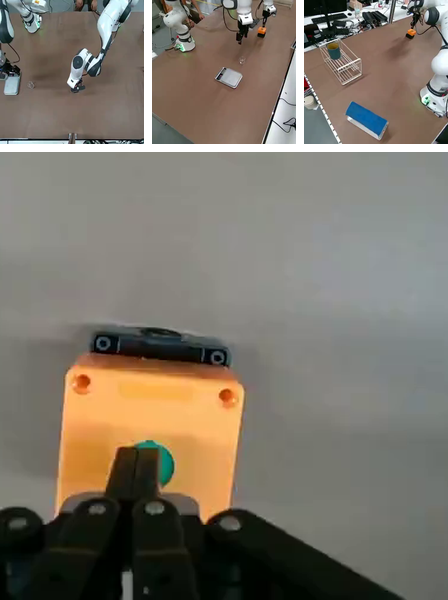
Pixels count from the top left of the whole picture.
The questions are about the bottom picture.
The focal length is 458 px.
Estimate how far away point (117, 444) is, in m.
0.174
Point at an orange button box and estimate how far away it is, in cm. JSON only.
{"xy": [105, 416], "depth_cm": 17.3}
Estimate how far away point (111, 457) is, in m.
0.174
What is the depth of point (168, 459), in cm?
17.5
